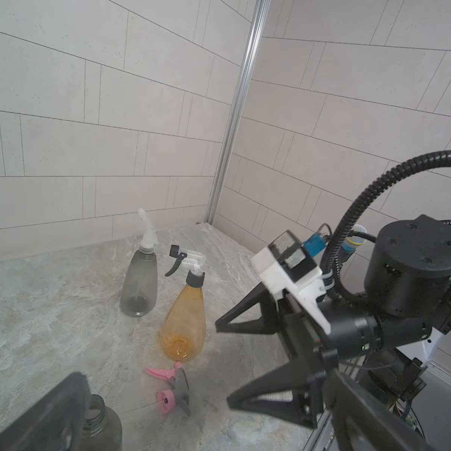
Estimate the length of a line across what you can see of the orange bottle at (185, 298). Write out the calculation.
Actual size ≈ 20.7 cm
Endpoints: (179, 361), (191, 251)
Size in the image = √((191 - 179)² + (361 - 251)²) = 111 px
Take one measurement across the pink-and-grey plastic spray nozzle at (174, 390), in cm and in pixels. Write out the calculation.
Actual size ≈ 5.2 cm
Endpoints: (158, 394), (188, 387)
Size in the image = √((188 - 158)² + (394 - 387)²) = 31 px
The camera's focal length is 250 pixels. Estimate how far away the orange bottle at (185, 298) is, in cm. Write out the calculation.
Depth = focal length · actual size / size in the image = 250 · 20.7 / 111 = 46.6 cm
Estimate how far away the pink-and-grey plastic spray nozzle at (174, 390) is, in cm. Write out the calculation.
Depth = focal length · actual size / size in the image = 250 · 5.2 / 31 = 41.9 cm
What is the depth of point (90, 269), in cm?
63.4
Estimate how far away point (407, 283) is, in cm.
21.0
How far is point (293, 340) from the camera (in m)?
0.246
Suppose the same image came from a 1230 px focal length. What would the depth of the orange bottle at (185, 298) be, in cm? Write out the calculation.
Depth = focal length · actual size / size in the image = 1230 · 20.7 / 111 = 229.4 cm
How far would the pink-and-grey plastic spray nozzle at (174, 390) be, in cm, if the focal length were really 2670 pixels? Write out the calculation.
Depth = focal length · actual size / size in the image = 2670 · 5.2 / 31 = 447.9 cm
